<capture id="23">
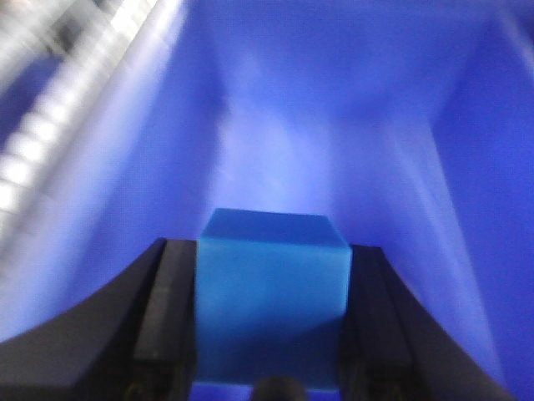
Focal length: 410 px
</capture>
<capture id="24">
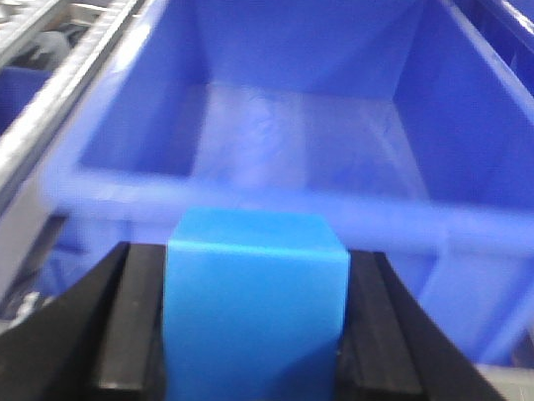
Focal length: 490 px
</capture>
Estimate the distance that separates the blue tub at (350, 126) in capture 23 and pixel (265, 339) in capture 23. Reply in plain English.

Straight line: 48 centimeters.

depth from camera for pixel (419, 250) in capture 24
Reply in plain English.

Roughly 31 centimeters.

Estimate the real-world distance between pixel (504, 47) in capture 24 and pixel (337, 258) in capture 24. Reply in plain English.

Approximately 60 centimeters.

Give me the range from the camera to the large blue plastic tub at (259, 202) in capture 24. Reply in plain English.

29 centimeters, roughly.

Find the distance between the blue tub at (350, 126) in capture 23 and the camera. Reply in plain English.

Approximately 55 centimeters.

